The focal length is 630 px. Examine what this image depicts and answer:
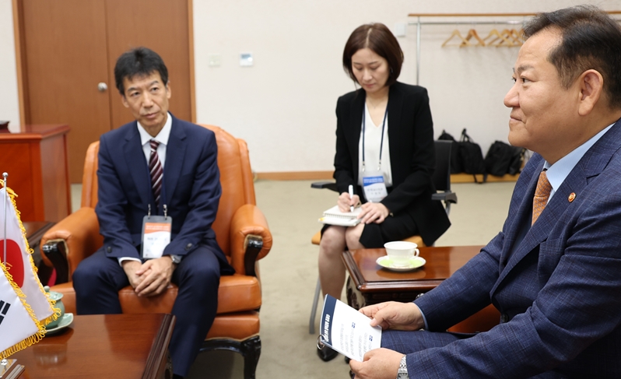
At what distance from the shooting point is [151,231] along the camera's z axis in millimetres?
2493

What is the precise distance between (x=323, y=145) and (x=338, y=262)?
13.8 ft

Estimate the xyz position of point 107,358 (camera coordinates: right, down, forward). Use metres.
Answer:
(-0.51, 0.43, 1.58)

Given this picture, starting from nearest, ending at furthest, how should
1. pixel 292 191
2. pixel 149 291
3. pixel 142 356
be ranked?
1. pixel 142 356
2. pixel 149 291
3. pixel 292 191

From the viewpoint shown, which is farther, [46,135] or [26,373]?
[46,135]

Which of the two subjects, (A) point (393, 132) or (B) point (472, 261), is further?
(A) point (393, 132)

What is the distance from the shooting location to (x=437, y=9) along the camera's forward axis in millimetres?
6659

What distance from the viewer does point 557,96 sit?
127 cm

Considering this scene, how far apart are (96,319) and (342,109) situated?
1590mm

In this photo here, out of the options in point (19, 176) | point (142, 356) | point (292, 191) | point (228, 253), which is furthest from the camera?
point (292, 191)

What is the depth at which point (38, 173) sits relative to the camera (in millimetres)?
3634

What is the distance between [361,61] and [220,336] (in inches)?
51.7

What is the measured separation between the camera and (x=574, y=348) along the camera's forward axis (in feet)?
3.96

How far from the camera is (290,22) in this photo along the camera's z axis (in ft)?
21.6

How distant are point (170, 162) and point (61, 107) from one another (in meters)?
4.61

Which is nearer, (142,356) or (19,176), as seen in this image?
(142,356)

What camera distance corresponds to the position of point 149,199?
2561mm

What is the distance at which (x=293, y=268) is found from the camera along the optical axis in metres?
3.97

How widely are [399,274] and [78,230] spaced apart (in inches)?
50.2

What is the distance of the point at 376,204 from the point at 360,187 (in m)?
0.22

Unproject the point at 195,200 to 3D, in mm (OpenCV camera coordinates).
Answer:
(-470, 45, 2566)

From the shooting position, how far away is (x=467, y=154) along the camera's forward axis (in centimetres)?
676

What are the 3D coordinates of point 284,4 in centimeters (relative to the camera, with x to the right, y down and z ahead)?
(-27, -193, 654)
